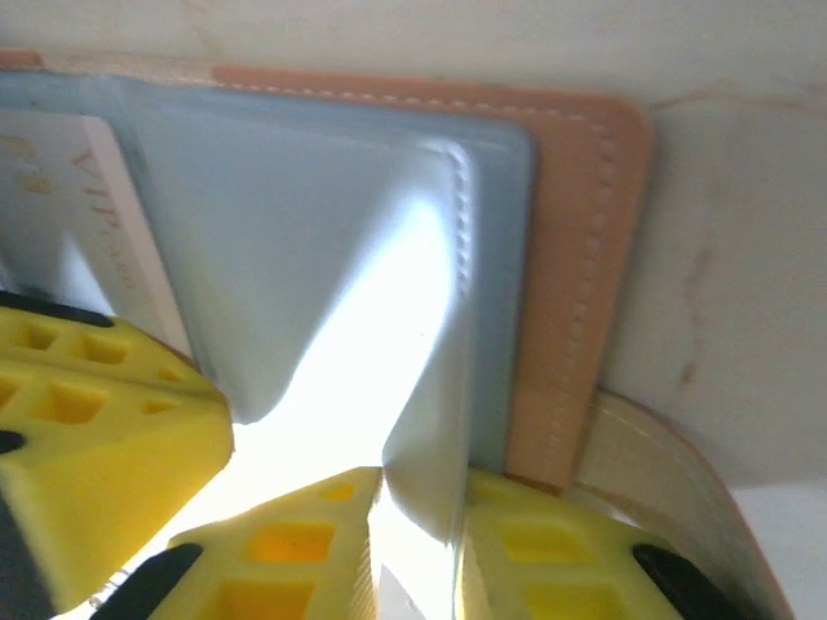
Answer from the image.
Gripper needs to face the white card. What's the shift across and up/down, in metres? Answer: 0.076 left and 0.034 up
if the hand moves 0.015 m straight ahead, does it still fall short of the white card
Answer yes or no. Answer: Yes.
